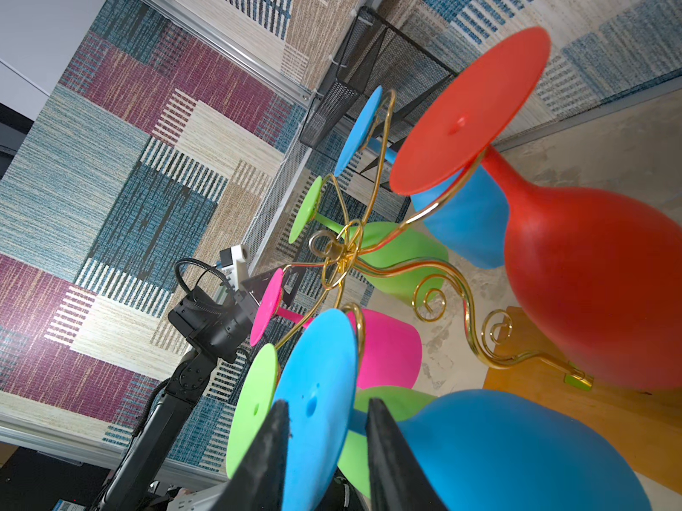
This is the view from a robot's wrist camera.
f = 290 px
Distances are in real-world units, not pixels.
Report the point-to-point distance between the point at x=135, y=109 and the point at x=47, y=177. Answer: About 10.0 inches apart.
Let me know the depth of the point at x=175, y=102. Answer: I'd estimate 28.9 inches.
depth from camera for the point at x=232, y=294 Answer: The camera is 20.3 inches from the point at x=232, y=294.
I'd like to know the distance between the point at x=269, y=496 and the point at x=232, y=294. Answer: The distance is about 19.1 inches.
